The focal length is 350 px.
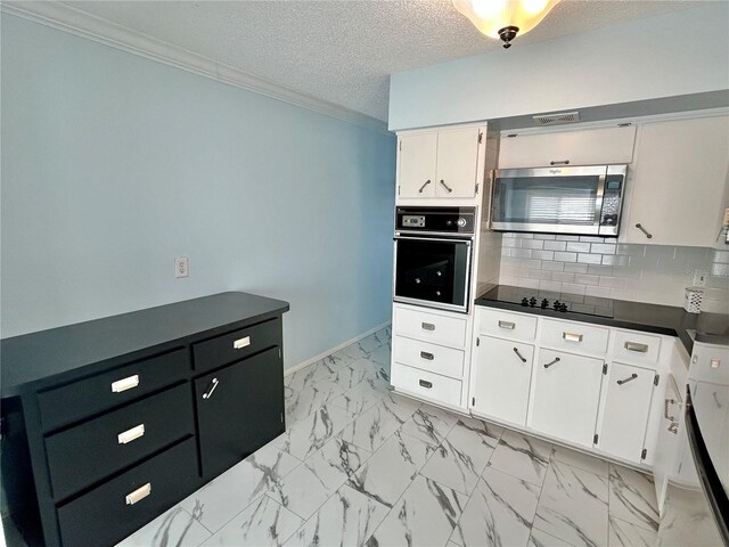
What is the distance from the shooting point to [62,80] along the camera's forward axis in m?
1.70

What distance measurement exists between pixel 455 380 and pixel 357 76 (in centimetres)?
225

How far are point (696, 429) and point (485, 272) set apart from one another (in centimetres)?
158

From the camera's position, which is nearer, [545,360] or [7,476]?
[7,476]

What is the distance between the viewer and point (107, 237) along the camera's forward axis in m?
1.92

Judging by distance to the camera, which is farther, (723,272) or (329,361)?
(329,361)

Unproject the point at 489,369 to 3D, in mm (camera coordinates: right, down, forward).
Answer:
(846, 653, 2400)

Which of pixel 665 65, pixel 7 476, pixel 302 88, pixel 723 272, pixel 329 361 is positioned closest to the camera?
pixel 7 476

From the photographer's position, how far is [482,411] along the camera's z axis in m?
2.47

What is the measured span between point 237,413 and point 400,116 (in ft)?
7.18

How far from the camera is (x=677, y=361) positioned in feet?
5.77

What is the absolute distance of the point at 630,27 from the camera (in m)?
1.79

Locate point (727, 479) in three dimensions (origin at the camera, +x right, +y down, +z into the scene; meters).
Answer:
(0.84, 0.47, 0.82)

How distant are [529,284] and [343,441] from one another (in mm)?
1805

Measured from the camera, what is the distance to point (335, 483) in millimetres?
1940

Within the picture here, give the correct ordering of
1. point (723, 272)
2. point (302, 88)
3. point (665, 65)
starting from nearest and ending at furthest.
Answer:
point (665, 65) < point (723, 272) < point (302, 88)

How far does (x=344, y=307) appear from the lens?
3.73m

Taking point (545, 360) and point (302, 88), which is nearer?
point (545, 360)

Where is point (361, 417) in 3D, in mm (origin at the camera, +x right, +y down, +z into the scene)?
(-21, 1045, 2564)

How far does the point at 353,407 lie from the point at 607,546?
1625 mm

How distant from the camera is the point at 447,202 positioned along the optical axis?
2.44 m

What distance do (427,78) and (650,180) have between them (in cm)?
150

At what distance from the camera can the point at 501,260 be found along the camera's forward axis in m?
2.87
